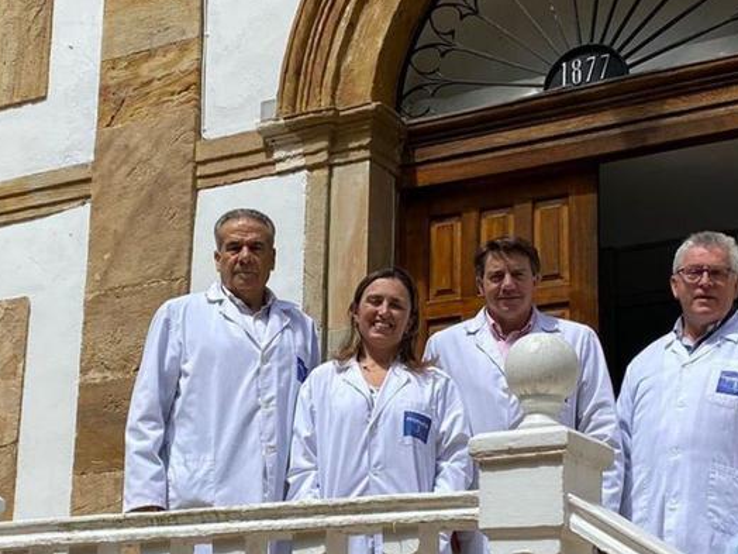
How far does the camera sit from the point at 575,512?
4217 mm

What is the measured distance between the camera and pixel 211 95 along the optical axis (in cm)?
753

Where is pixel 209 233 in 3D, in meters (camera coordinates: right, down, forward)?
(-0.64, -0.17, 7.37)

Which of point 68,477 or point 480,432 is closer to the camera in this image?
point 480,432

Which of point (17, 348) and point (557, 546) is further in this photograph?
point (17, 348)

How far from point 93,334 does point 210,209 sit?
708 millimetres

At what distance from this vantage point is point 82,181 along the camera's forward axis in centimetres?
775

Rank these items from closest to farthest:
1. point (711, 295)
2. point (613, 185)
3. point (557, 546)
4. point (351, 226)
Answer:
point (557, 546) → point (711, 295) → point (351, 226) → point (613, 185)

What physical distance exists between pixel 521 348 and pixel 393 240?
2877mm

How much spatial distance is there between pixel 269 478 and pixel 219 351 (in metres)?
0.40

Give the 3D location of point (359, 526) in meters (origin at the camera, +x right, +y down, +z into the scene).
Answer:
(-0.02, 0.61, 4.50)

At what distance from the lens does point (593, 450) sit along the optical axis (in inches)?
170

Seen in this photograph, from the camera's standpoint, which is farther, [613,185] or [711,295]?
[613,185]

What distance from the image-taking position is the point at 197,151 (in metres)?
7.46

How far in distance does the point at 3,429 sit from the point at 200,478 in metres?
2.48

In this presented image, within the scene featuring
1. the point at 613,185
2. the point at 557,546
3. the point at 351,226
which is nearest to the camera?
the point at 557,546

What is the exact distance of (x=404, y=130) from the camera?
726 centimetres

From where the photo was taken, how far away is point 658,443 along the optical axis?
4923 millimetres

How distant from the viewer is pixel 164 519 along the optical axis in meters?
4.83

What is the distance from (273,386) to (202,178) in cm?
215

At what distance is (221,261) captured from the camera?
5481mm

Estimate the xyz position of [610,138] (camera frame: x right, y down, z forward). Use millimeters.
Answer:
(882, -505, 6802)

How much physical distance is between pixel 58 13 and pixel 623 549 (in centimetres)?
479
